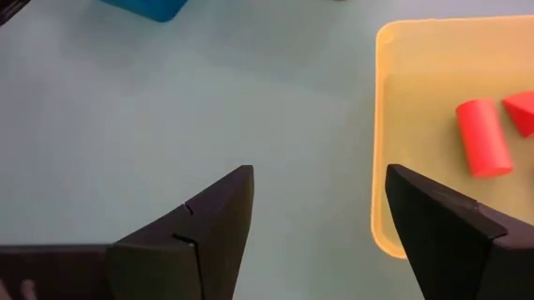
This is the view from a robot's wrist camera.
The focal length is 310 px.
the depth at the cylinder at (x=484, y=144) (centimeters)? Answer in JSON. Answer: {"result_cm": 24.7}
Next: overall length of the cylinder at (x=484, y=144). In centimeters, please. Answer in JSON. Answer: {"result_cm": 6.5}
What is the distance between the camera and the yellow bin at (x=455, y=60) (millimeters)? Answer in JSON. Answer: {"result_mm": 291}
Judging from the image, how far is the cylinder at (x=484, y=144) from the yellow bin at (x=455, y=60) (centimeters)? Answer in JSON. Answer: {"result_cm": 9.0}
